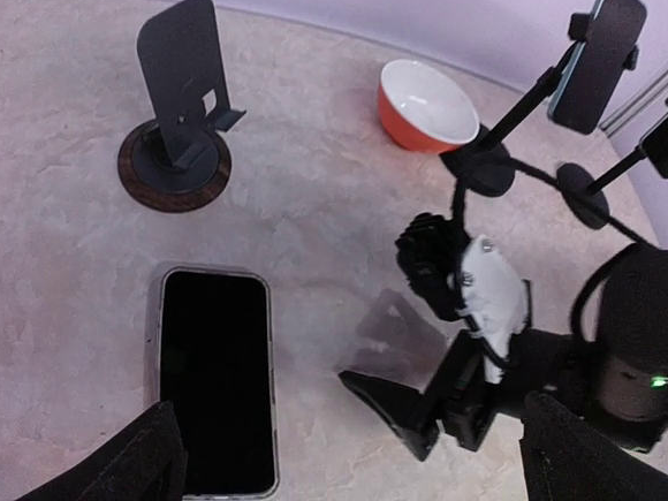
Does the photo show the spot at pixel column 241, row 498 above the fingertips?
no
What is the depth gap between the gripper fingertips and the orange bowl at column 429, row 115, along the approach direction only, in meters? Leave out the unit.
0.387
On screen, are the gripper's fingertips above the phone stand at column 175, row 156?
no
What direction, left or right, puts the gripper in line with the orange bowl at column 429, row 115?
right
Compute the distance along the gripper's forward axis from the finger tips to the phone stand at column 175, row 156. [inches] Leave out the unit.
7.0
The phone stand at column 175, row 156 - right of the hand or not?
no
